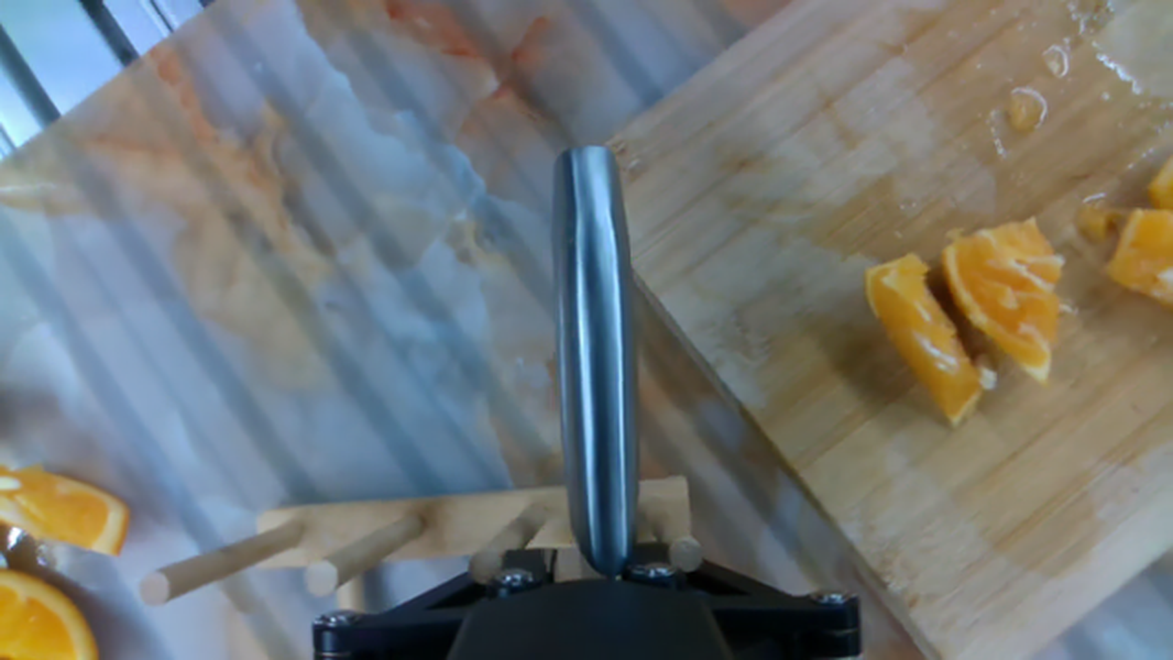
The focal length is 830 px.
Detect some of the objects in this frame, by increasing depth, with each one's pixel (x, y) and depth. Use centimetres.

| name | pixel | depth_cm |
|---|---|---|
| orange slice | [1003, 279] | 27.3 |
| orange slice | [898, 294] | 27.5 |
| orange slice | [44, 505] | 28.8 |
| orange slice | [37, 620] | 28.9 |
| wooden peg rack | [336, 543] | 29.6 |
| wooden cutting board | [838, 138] | 30.2 |

